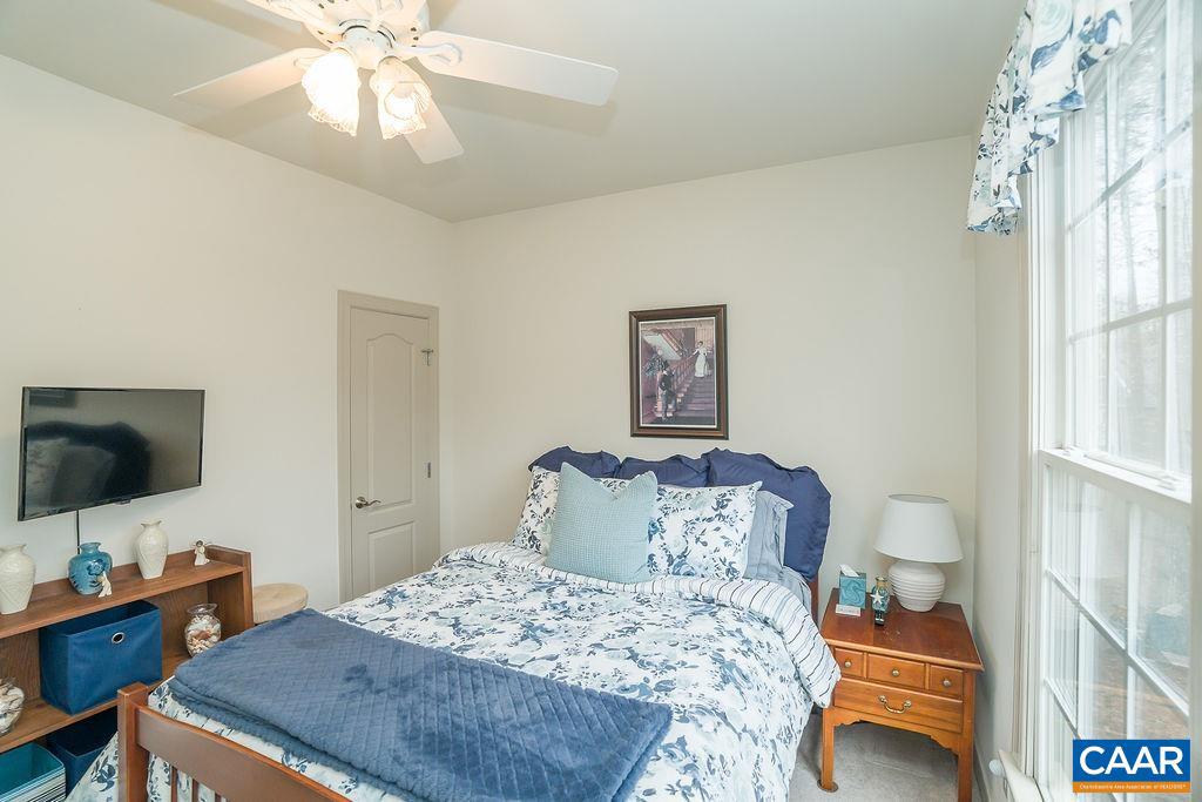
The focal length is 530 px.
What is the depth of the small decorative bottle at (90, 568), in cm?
203.0
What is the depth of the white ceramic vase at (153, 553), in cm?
220.0
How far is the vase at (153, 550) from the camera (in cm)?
220.0
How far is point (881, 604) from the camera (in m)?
2.22
